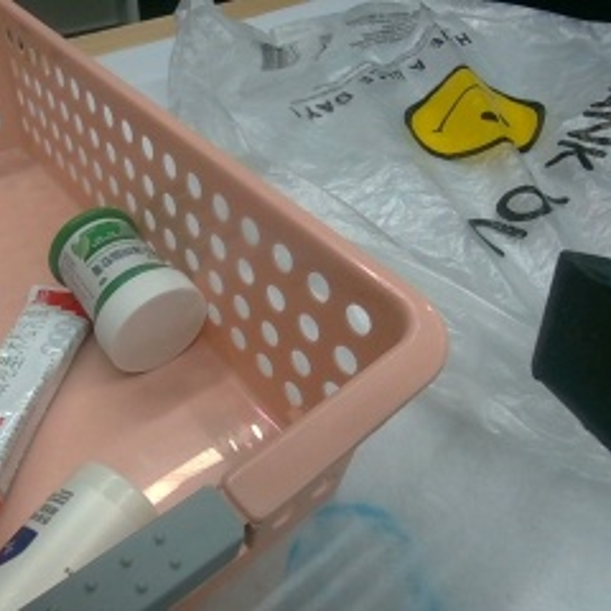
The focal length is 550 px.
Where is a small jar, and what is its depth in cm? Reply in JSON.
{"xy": [123, 291], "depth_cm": 19.0}
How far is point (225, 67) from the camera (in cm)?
40.7
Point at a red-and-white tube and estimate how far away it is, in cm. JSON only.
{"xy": [1, 423], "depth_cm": 17.7}
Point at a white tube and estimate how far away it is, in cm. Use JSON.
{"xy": [57, 528], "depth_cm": 14.0}
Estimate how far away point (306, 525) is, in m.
0.174
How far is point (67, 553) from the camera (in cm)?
13.6
